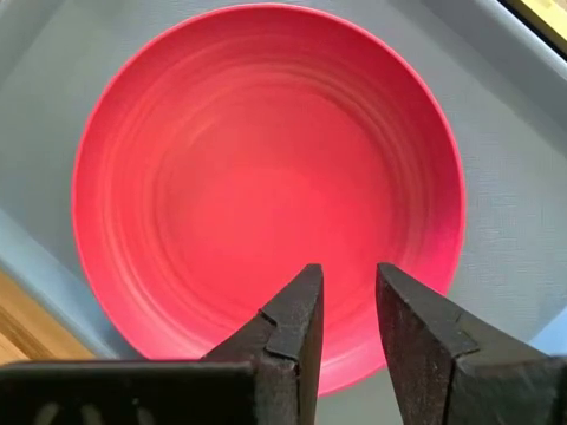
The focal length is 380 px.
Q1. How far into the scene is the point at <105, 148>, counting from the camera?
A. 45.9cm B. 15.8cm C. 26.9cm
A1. C

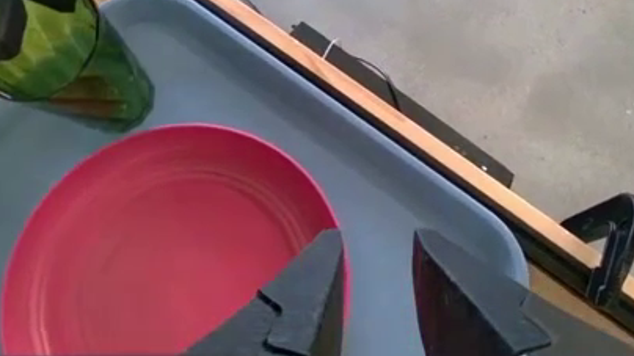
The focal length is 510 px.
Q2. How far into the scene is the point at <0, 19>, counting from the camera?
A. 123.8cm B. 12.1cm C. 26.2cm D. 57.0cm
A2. C

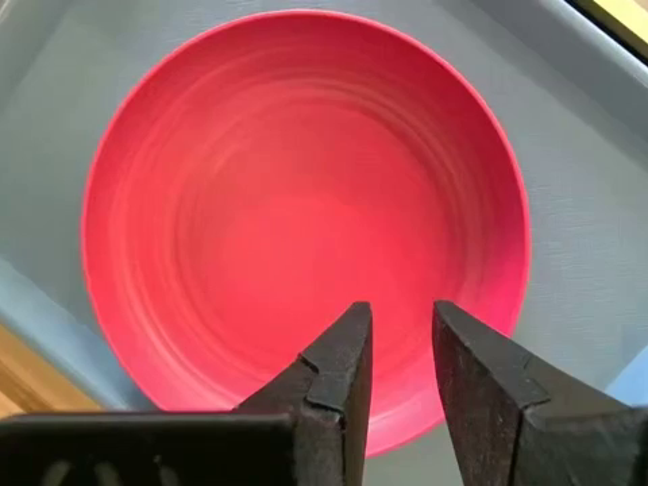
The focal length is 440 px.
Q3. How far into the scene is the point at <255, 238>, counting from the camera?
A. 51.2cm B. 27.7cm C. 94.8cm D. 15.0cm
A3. B

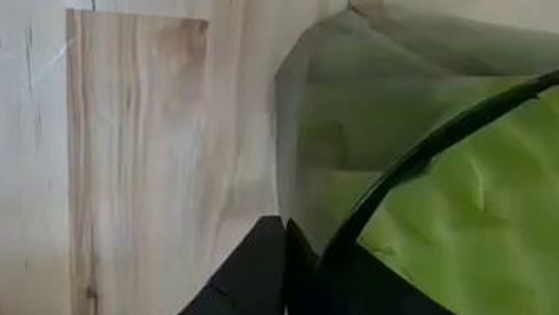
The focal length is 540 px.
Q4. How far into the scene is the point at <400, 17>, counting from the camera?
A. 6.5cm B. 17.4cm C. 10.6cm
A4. B

